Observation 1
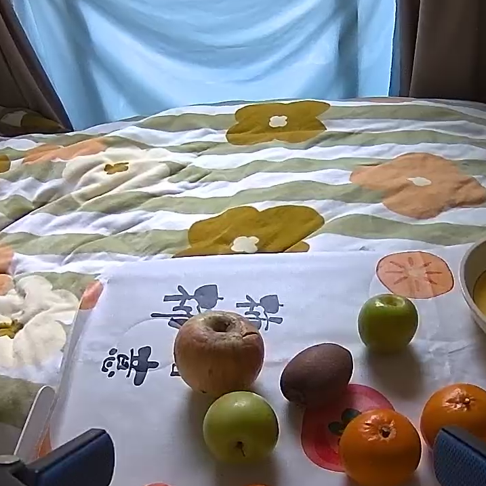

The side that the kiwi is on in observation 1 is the right.
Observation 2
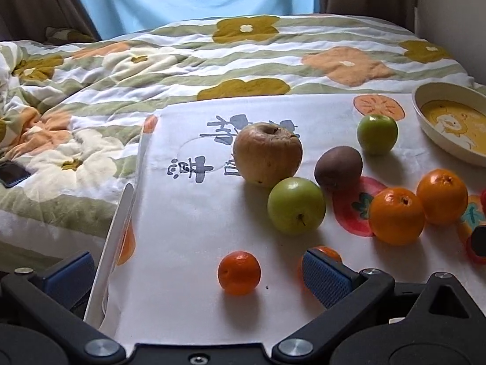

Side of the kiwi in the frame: right.
